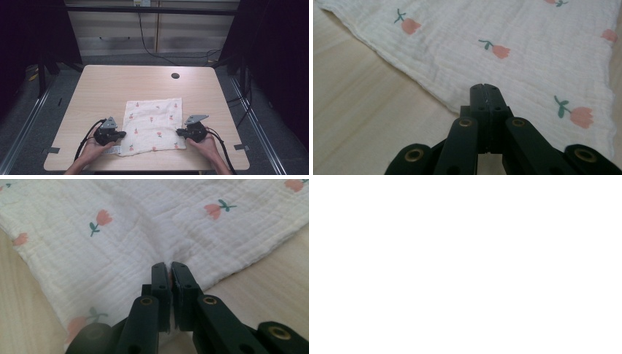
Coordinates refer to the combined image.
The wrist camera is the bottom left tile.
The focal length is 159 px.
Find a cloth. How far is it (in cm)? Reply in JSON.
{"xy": [127, 233], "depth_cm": 12.2}
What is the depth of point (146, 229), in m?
0.122
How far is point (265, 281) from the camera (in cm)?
10.8
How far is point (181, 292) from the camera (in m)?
0.075
